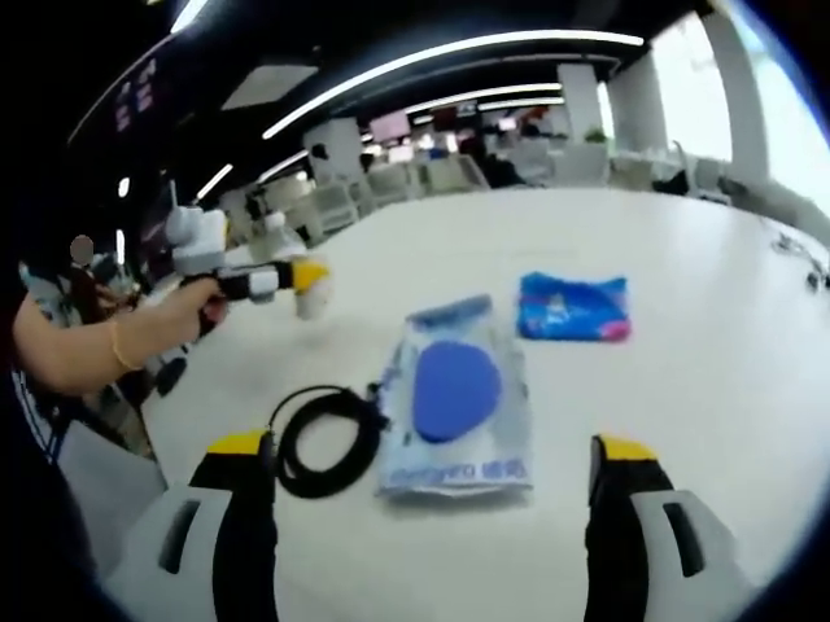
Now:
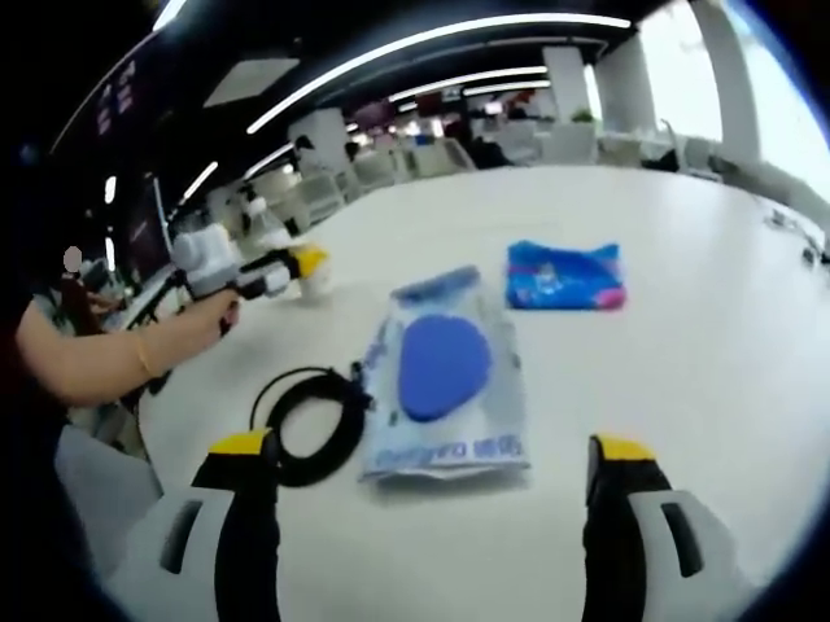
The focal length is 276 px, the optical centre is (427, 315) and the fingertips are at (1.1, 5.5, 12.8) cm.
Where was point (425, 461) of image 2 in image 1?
[436, 480]
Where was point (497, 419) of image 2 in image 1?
[505, 443]
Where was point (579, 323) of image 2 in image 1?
[585, 353]
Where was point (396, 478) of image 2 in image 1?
[409, 495]
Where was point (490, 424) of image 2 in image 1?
[498, 448]
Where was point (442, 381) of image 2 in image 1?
[455, 406]
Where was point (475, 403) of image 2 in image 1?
[484, 428]
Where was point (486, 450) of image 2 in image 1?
[494, 472]
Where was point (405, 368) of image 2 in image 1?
[419, 392]
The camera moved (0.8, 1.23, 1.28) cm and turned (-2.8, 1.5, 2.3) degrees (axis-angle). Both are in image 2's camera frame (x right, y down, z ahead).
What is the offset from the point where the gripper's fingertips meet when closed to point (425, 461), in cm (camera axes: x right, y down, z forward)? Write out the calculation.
In image 1: (436, 480)
Lens distortion: too large to triangulate
Depth ≈ 14.2 cm
Right of the camera ≈ -0.1 cm
Down from the camera ≈ 8.4 cm
Offset = (right, down, depth) - fingertips = (-0.1, 8.4, 14.2) - (1.1, 5.5, 12.8) = (-1.2, 2.9, 1.4) cm
Is that point where the fingertips would close? no
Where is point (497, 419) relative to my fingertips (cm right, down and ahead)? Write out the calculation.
In image 1: (505, 443)
Lens distortion: too large to triangulate
Depth ≈ 16.6 cm
Right of the camera ≈ 4.6 cm
Down from the camera ≈ 6.7 cm
Offset = (right, down, depth) - fingertips = (4.6, 6.7, 16.6) - (1.1, 5.5, 12.8) = (3.5, 1.2, 3.8) cm
Is that point where the fingertips would close? no
